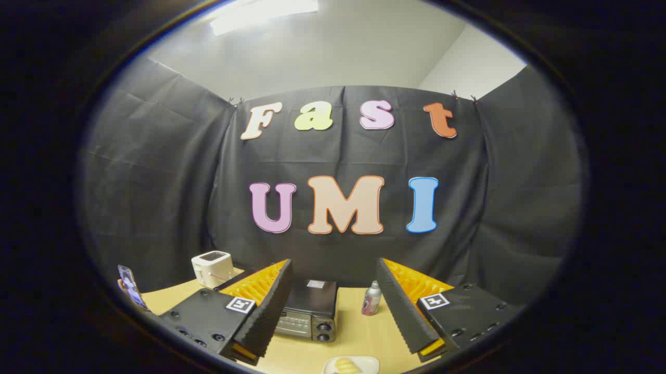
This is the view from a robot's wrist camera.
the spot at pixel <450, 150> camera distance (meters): 0.730
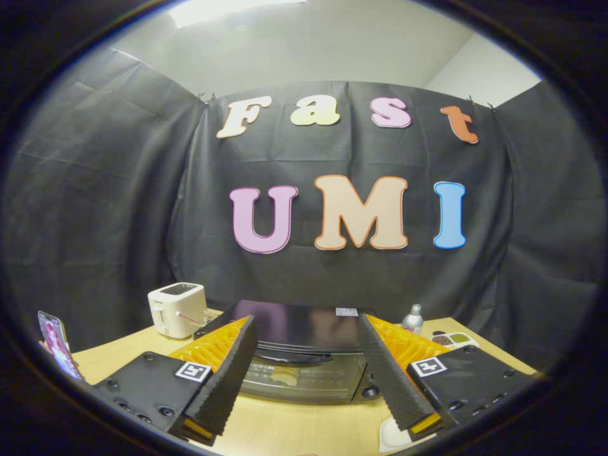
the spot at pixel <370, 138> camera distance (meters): 0.767
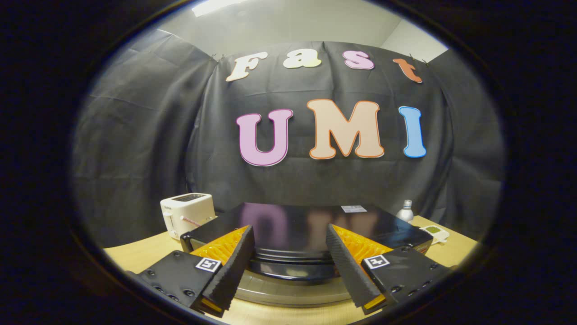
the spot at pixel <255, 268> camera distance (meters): 0.120
